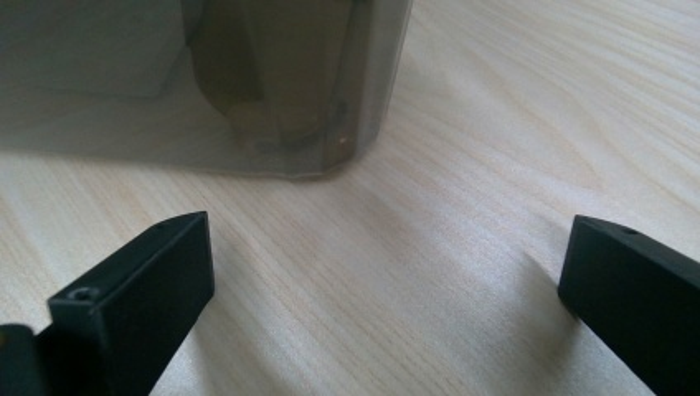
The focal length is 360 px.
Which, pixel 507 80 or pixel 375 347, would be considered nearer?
pixel 375 347

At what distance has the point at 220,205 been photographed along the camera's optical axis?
0.355ft

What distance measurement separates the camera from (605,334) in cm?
7.1

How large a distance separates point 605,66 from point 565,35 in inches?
0.80

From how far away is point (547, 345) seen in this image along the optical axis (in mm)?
90

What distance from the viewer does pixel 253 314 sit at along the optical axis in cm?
9.4

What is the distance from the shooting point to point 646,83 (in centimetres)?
13.1

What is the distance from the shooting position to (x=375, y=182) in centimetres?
11.2

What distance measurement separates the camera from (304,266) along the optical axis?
0.100 metres

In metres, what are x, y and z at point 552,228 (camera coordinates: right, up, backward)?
(0.059, -0.009, -0.105)

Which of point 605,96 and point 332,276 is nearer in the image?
point 332,276

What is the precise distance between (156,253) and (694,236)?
0.459 ft

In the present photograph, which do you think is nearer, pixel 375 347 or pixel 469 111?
pixel 375 347

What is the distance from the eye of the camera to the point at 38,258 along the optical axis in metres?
0.101

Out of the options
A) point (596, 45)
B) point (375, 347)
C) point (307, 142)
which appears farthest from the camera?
point (596, 45)

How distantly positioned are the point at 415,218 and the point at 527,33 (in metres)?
0.096

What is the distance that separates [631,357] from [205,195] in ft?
0.361

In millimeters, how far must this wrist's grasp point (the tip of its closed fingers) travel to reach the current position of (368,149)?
23

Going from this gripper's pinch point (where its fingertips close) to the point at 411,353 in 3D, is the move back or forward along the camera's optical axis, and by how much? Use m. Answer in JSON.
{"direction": "back", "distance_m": 0.023}

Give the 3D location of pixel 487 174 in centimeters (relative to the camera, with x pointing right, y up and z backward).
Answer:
(4.4, 0.7, -11.3)

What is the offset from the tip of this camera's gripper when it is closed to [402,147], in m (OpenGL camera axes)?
(0.008, 0.023, -0.005)

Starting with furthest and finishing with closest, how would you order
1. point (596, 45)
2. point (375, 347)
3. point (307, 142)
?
point (596, 45) → point (307, 142) → point (375, 347)

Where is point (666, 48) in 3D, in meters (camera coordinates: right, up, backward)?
(0.124, 0.058, -0.139)

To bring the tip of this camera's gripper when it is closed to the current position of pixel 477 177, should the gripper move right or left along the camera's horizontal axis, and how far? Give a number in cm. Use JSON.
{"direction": "right", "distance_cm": 3.2}

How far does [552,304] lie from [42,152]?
0.533ft

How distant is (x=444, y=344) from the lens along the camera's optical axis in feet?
0.296

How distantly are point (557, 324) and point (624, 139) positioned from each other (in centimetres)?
7.0
